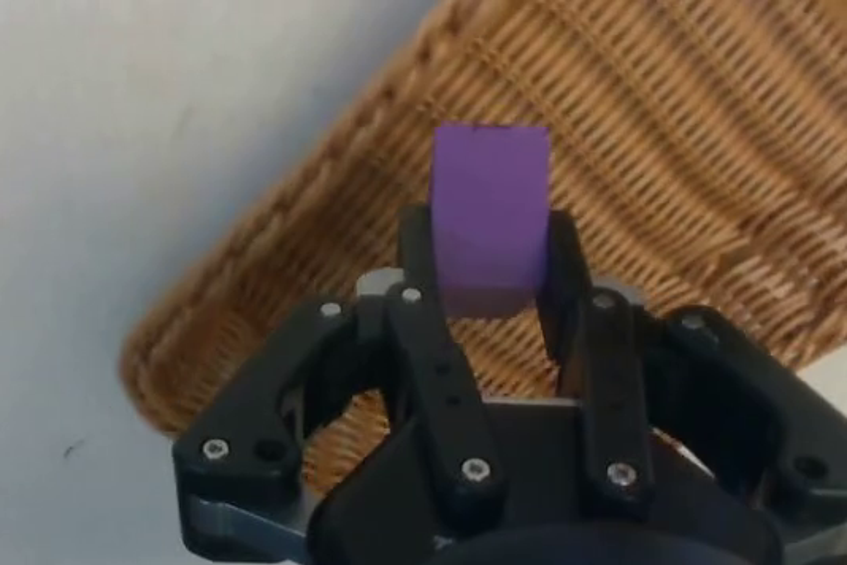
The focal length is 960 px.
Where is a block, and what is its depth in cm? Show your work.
Pixel: (489, 215)
Opposite edges: (432, 221), (548, 221)
Size in pixels = 548 - 432 = 116 px
Real size ≈ 2.6 cm
Depth = focal length * real size / size in pixels = 960 * 2.6 / 116 = 21.5 cm
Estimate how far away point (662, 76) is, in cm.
33.2
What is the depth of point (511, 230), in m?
0.216
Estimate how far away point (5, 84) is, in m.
0.344
